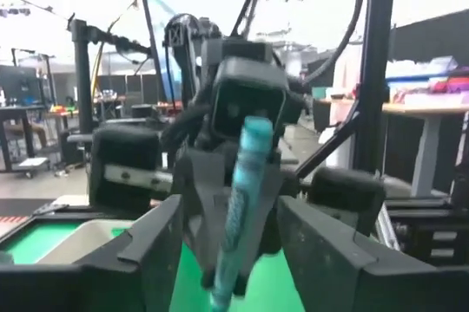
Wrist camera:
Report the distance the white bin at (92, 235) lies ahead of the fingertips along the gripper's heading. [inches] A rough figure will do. approximately 11 in
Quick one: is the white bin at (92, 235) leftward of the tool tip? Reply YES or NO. YES
